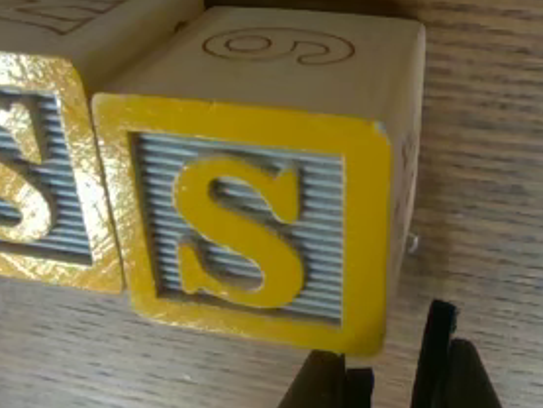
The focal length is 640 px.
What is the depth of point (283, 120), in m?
0.060
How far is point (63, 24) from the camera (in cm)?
7.0
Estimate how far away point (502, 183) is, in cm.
9.3
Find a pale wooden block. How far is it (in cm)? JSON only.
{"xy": [261, 120], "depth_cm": 6.1}
